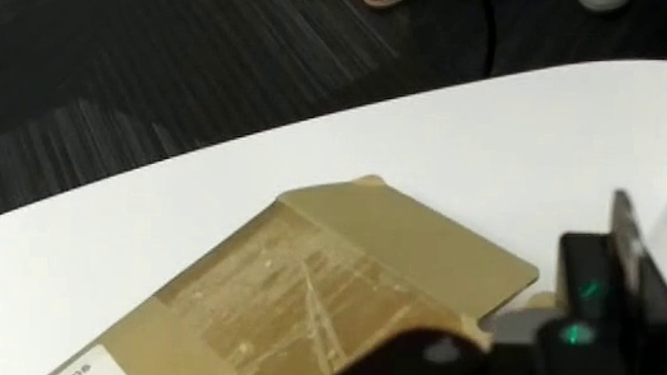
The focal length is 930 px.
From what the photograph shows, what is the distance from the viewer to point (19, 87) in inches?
77.49

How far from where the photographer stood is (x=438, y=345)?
0.391ft

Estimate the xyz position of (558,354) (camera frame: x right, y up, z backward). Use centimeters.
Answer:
(3.0, -2.2, -12.0)

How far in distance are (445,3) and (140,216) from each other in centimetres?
140.7

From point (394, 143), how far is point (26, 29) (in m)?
1.843

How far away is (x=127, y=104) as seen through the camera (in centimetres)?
183.0

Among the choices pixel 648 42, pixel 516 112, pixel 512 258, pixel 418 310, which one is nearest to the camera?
pixel 418 310

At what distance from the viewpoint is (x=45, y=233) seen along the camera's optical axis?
45.0 centimetres

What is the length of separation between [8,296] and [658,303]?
13.78 inches

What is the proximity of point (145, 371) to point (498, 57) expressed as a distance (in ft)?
4.514

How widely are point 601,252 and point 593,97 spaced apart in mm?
269

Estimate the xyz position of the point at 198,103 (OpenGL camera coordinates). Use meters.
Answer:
(-0.247, 0.156, -1.769)

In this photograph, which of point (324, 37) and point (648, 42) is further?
point (324, 37)

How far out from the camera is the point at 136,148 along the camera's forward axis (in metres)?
1.735

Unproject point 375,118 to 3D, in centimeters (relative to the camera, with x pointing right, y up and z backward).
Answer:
(2.0, 3.3, -44.2)

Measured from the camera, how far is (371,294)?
0.968ft

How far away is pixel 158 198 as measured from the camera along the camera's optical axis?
1.455 feet

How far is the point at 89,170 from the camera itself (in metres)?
1.728

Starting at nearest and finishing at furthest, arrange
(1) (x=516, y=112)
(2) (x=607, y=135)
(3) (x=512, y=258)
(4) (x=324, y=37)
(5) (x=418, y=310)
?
(5) (x=418, y=310) → (3) (x=512, y=258) → (2) (x=607, y=135) → (1) (x=516, y=112) → (4) (x=324, y=37)

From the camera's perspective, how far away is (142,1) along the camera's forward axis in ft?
6.753

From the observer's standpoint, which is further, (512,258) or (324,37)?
(324,37)

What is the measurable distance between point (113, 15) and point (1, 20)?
288mm
